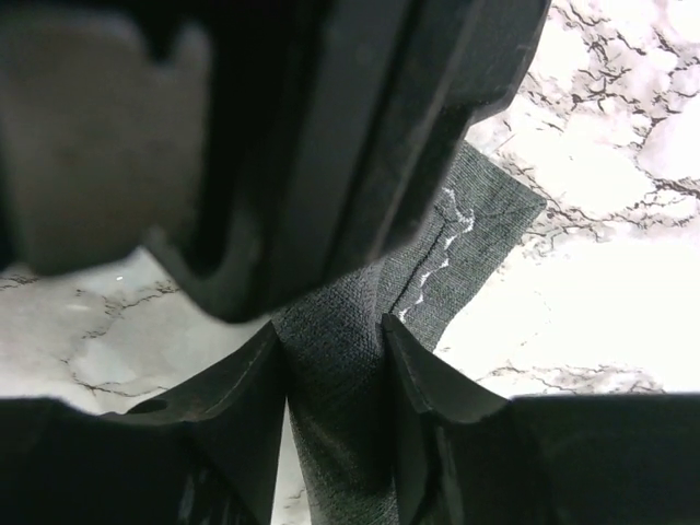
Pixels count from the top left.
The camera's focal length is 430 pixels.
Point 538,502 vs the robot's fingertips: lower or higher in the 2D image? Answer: In the 2D image, point 538,502 appears lower than the robot's fingertips.
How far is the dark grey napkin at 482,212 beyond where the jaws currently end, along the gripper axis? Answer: Something like 3.8 centimeters.
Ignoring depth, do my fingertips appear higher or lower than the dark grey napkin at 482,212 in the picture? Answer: In the picture, the fingertips appear lower than the dark grey napkin at 482,212.
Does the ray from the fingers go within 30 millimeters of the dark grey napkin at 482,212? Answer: no
